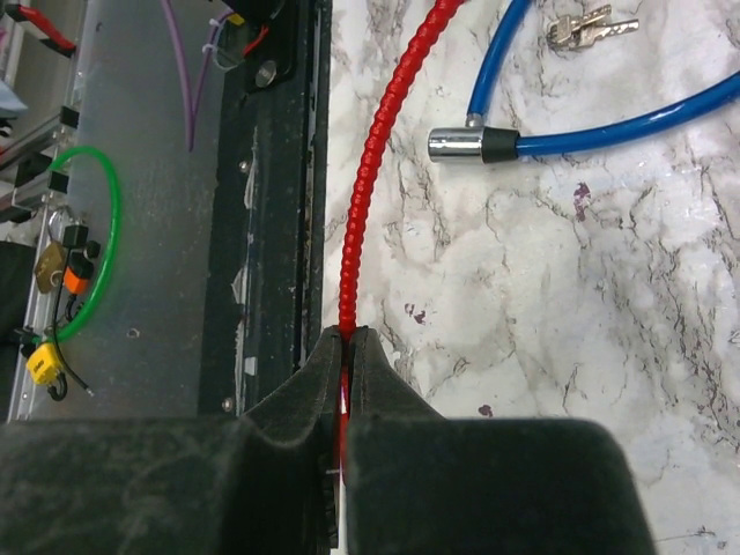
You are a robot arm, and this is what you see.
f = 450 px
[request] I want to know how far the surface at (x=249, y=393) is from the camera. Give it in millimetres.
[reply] 414
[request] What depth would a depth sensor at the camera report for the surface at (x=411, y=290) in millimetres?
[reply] 339
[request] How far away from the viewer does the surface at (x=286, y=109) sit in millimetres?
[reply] 459
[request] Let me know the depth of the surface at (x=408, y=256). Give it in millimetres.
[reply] 346
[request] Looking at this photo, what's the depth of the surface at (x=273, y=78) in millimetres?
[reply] 467
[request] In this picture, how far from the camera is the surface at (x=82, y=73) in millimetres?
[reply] 782
